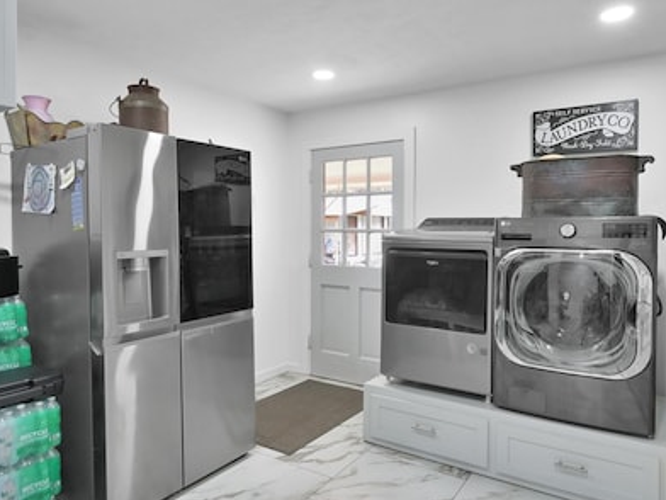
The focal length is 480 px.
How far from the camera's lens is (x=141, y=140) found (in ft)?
7.25

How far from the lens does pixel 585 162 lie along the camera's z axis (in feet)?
7.89

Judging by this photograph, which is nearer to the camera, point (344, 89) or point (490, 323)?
point (490, 323)

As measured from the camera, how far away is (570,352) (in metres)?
2.37

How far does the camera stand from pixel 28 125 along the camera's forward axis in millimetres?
2335

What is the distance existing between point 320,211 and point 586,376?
8.37 feet

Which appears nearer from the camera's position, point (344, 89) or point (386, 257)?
point (386, 257)

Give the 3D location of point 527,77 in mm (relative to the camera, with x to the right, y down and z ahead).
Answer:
(1349, -1195, 3276)

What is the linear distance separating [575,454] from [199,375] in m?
1.89

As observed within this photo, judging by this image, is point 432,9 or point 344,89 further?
point 344,89

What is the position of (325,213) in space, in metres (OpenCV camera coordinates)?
(-0.06, -0.32, 4.24)

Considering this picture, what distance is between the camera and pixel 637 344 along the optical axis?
2194mm

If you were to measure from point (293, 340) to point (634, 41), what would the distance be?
3389mm

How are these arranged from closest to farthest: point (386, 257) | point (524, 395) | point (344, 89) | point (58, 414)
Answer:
point (58, 414) < point (524, 395) < point (386, 257) < point (344, 89)

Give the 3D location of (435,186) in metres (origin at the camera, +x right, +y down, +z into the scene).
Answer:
(0.79, -0.49, 3.66)

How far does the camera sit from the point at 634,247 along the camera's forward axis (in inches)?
86.1

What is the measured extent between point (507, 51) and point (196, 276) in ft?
7.32

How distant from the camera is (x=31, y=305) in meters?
2.39

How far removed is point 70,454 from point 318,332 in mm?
2295

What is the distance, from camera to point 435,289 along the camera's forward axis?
2.79 meters

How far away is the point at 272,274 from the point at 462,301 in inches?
79.4

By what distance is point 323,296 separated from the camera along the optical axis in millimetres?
4243

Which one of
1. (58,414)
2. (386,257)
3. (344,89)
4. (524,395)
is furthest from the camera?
(344,89)
